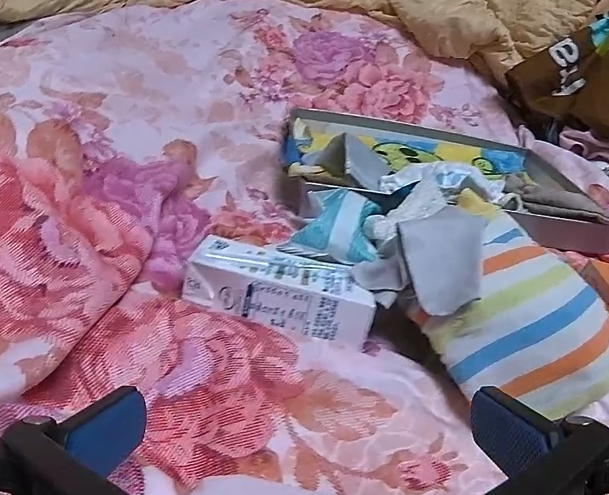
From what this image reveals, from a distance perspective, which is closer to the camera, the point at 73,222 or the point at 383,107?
the point at 73,222

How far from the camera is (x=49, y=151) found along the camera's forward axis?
0.961 ft

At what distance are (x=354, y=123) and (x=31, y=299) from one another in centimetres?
52.8

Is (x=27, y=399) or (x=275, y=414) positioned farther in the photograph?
(x=275, y=414)

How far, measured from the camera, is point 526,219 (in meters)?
0.457

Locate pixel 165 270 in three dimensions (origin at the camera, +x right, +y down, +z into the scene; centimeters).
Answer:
(-9.2, 1.5, 32.6)

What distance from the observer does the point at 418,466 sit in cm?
22.5

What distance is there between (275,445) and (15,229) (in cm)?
16.7

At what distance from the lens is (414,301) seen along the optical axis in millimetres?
290

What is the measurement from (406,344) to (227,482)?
16.5 centimetres

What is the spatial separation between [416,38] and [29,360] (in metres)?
0.824

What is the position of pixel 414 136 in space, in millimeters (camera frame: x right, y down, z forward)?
(152, -156, 682)

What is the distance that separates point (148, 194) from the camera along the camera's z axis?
0.337 metres

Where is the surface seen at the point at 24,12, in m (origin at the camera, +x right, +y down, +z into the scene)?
(-0.396, -0.338, 0.582)

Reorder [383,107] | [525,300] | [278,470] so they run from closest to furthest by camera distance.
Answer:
[278,470] → [525,300] → [383,107]

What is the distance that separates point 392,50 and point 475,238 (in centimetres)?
60.6

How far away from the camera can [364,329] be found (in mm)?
294

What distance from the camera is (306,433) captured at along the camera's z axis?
22.0cm

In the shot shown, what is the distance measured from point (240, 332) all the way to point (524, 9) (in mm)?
887

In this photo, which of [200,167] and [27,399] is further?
[200,167]

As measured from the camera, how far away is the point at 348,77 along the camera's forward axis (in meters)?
0.747

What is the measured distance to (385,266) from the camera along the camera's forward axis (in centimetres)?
31.5

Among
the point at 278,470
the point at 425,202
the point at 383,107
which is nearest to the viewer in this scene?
the point at 278,470
